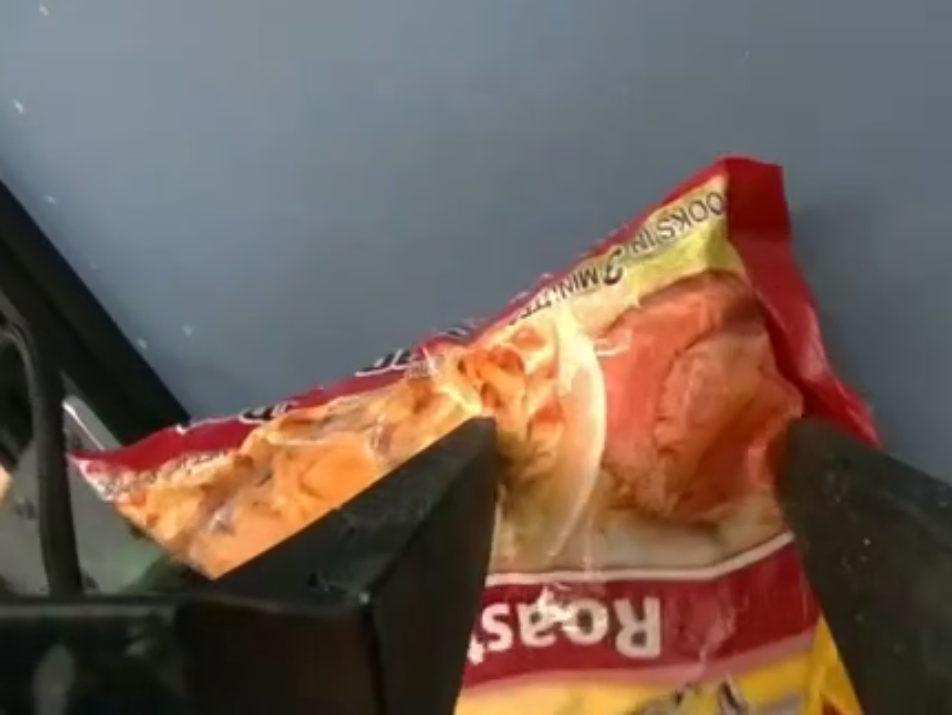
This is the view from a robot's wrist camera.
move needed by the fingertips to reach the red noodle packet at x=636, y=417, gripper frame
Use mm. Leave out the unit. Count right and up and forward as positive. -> (-2, +11, -11)
